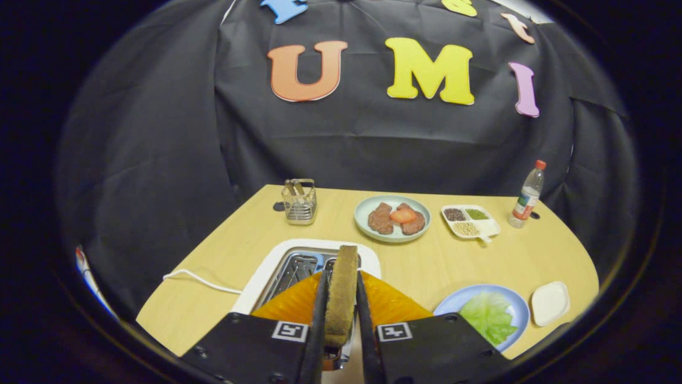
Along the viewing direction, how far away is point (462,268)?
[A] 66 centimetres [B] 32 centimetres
B
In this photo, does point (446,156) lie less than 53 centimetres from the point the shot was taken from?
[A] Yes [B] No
B
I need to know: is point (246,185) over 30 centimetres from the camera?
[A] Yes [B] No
A
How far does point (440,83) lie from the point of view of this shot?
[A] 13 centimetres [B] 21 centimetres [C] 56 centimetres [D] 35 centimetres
C
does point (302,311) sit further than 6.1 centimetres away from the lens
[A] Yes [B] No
A
